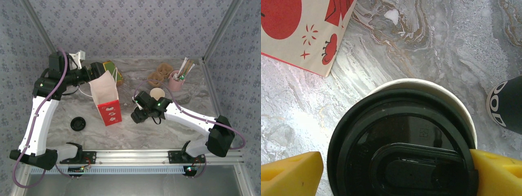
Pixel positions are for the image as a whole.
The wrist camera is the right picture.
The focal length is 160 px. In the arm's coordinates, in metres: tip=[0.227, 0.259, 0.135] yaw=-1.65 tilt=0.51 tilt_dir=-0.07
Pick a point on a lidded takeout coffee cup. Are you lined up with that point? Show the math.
Lidded takeout coffee cup: pixel (399, 135)
Where the gripper would land: (393, 158)
Gap right in the image ≈ 0.003 m
Gap up in the image ≈ 0.015 m
Image right, in the arm's axes = (cos(yaw), sin(yaw)) = (cos(-1.65), sin(-1.65)) = (-0.079, -0.997)
Image up, in the arm's axes = (-sin(yaw), cos(yaw)) = (0.997, -0.079)
Move = gap right × image right + gap up × image up = 0.003 × (-0.079, -0.997) + 0.015 × (0.997, -0.079) = (0.015, -0.004) m
Target = tip + move = (0.227, 0.259) + (0.015, -0.004) = (0.242, 0.255) m
Length of the move = √(0.015² + (-0.004)²) = 0.016 m
Lined up (within 0.02 m)? 0.016 < 0.02, so yes
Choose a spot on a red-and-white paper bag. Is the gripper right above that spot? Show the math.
Red-and-white paper bag: pixel (297, 29)
Where the gripper would land: (393, 158)
Gap right in the image ≈ -0.076 m
Gap up in the image ≈ 0.094 m
Image right, in the arm's axes = (cos(yaw), sin(yaw)) = (cos(-1.65), sin(-1.65)) = (-0.079, -0.997)
Image up, in the arm's axes = (-sin(yaw), cos(yaw)) = (0.997, -0.079)
Move = gap right × image right + gap up × image up = -0.076 × (-0.079, -0.997) + 0.094 × (0.997, -0.079) = (0.100, 0.068) m
Target = tip + move = (0.227, 0.259) + (0.100, 0.068) = (0.327, 0.327) m
Length of the move = √(0.100² + 0.068²) = 0.121 m
Lined up (within 0.02 m)? 0.121 ≥ 0.02, so no
